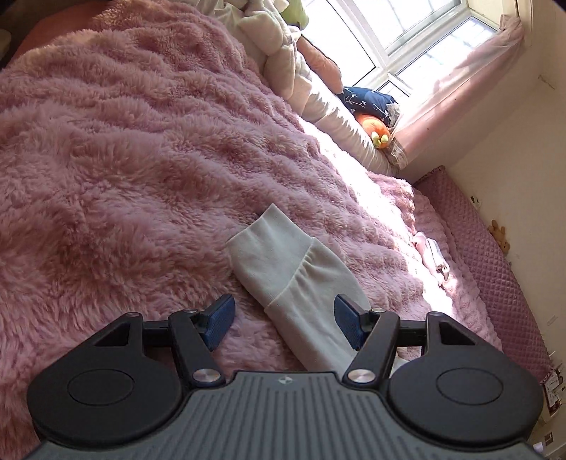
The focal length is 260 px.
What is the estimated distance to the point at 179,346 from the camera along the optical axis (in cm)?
7.3

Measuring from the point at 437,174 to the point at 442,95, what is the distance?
0.886 metres

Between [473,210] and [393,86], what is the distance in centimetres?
120.1

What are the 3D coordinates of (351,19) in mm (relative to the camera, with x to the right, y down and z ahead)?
(438, -1400, 1239)

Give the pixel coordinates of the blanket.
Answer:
(123, 176)

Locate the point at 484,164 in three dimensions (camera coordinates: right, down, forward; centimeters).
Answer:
(182.2, -65.3, 184.0)

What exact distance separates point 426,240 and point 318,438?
134.9 cm

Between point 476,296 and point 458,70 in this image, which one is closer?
point 458,70

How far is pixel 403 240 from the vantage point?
0.895 m

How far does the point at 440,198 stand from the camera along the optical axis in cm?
185.9

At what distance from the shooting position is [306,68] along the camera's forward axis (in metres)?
0.747

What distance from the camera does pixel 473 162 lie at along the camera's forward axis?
190.4 cm

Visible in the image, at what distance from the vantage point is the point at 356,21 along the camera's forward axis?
125.7 cm

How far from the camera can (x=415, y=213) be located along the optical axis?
146.3 cm

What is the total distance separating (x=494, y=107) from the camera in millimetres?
1389

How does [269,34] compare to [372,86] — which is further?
[372,86]

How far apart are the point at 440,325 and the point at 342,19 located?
1855 millimetres

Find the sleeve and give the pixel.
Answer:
(311, 304)

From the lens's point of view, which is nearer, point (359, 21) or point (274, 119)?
point (274, 119)
